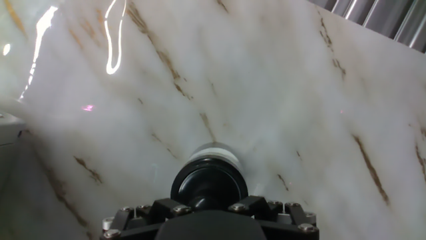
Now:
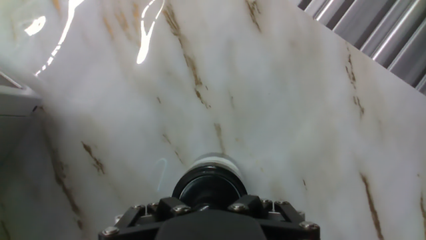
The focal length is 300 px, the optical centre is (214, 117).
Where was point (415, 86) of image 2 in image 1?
[393, 37]
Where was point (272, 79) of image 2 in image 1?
[248, 58]
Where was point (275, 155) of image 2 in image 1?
[265, 132]
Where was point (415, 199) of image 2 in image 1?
[411, 150]
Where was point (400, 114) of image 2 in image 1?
[382, 68]
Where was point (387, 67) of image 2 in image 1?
[362, 24]
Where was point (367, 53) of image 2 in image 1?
[338, 14]
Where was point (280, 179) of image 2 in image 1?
[274, 156]
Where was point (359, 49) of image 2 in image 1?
[330, 10]
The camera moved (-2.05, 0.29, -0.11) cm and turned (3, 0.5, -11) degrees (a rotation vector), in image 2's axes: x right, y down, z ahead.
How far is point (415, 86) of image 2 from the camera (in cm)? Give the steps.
Same point in image 1: (393, 37)
Lens distortion: small
Without the rotation = (393, 37) rotated by (-3, -0.5, 11) degrees = (398, 89)
Disparity in x = 398 - 415 = -17 px
Pixels from centre = 398 - 214 = 184 px
Depth = (focal length * move right - pixels from centre * move ahead) / disparity = (300 * (-2.05) - 184 * (-0.11)) / (-17) = (-615 - (-20.24)) / (-17) = -594.76 / (-17) = 35.0 cm
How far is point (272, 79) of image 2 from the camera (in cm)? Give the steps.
Same point in image 1: (248, 58)
Lens distortion: small
Without the rotation = (248, 58) rotated by (-3, -0.5, 11) degrees = (254, 81)
Disparity in x = 254 - 272 = -18 px
Pixels from centre = 254 - 214 = 40 px
Depth = (focal length * move right - pixels from centre * move ahead) / disparity = (300 * (-2.05) - 40 * (-0.11)) / (-18) = (-615 - (-4.4)) / (-18) = -610.6 / (-18) = 33.9 cm
